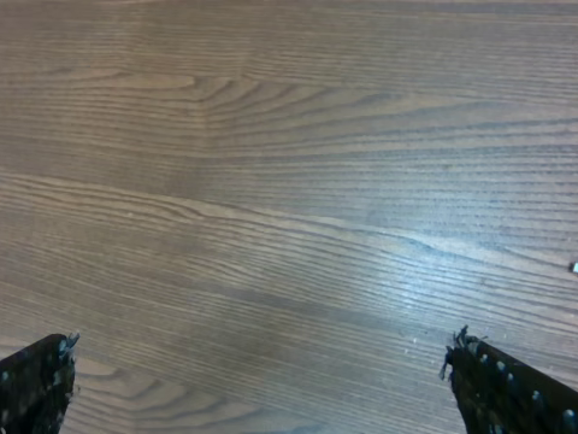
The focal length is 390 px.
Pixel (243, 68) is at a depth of 0.38 meters.
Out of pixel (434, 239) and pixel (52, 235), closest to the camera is pixel (434, 239).
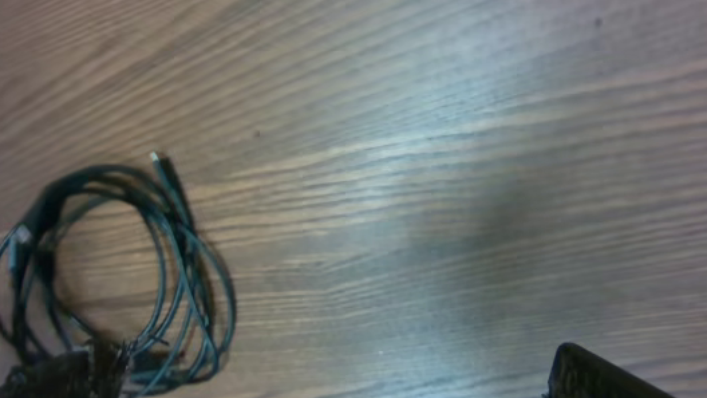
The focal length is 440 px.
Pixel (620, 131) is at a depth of 0.25 meters.
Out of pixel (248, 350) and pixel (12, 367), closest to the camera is pixel (248, 350).
